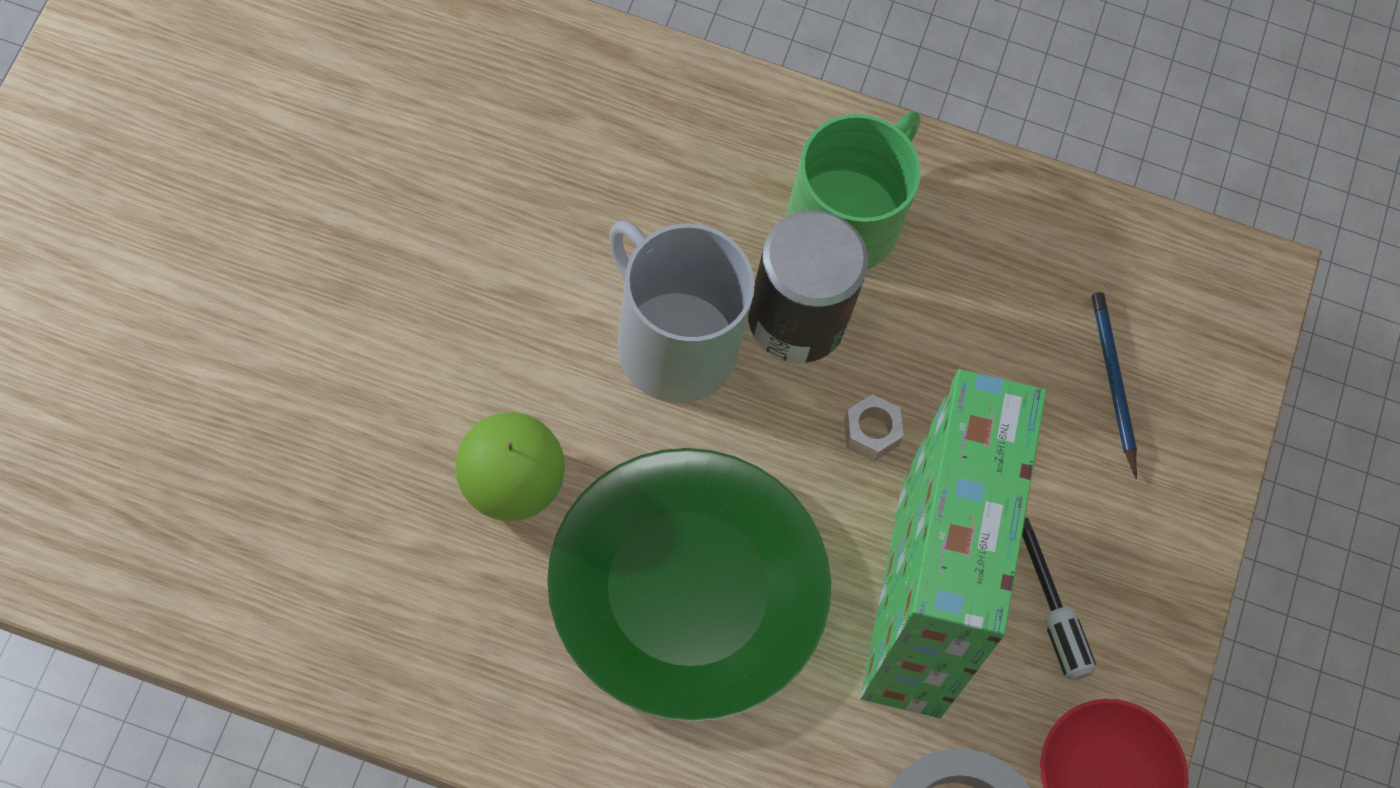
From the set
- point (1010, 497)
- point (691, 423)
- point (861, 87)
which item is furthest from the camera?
point (861, 87)

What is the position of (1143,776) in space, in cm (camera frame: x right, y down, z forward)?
(30.6, 26.4, 151.6)

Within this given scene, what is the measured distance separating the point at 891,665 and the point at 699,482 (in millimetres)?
212

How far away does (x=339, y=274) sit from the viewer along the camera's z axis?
1.61m

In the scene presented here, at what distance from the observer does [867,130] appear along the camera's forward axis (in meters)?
1.62

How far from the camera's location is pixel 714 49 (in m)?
1.71

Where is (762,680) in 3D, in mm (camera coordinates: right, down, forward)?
(43, 197, 1507)

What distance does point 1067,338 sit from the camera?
1642 millimetres

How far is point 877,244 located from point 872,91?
103.2 centimetres

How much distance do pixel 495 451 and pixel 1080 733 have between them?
1.470 ft

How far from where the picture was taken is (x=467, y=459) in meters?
1.50

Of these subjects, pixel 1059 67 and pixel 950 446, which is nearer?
pixel 950 446

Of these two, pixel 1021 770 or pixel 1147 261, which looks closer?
pixel 1021 770

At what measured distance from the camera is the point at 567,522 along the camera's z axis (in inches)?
60.42

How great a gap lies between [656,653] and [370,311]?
0.33 metres

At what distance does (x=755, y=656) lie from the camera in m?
1.52

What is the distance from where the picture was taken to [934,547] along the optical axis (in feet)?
4.41
